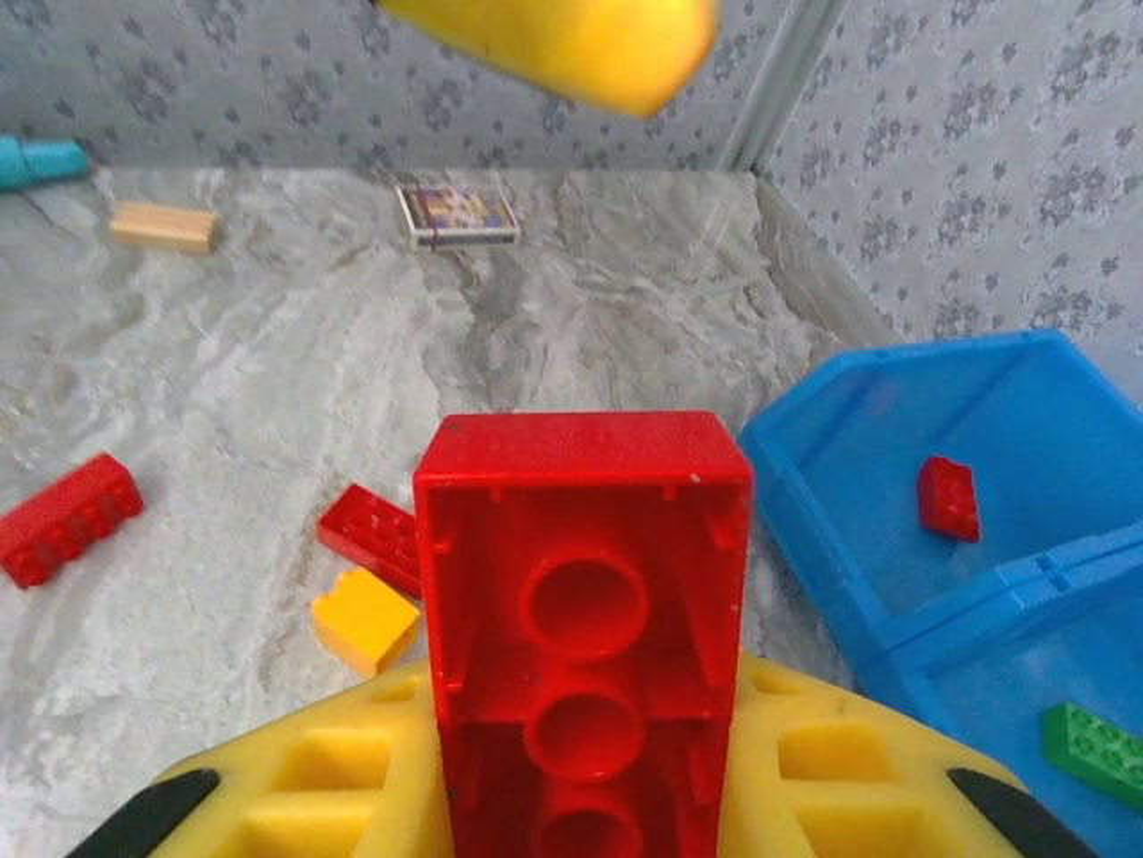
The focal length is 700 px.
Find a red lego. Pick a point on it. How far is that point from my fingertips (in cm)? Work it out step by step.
Where the fingertips would meet: pixel (581, 694), depth: about 9.3 cm
Red lego: pixel (77, 510), depth: about 32.4 cm
Ahead = object depth - fingertip depth = 32.4 - 9.3 = 23.1 cm
Right of the fingertips: about -23.4 cm
Down from the fingertips: about 0.2 cm
Straight-line distance = sqrt(ahead^2 + right^2 + down^2) = sqrt(23.1^2 + (-23.4)^2 + 0.2^2) = 32.9 cm
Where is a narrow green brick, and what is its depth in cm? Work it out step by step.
Position in the image: (1084, 746)
Edges: (1083, 779), (1112, 724)
Size in the image = sqrt((1112 - 1083)^2 + (779 - 724)^2) = 62 px
Real size: about 3.6 cm
Depth = focal length * real size / size in the image = 700 * 3.6 / 62 = 40.6 cm
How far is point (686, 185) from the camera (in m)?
0.704
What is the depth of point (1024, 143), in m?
0.533
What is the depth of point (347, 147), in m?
0.630
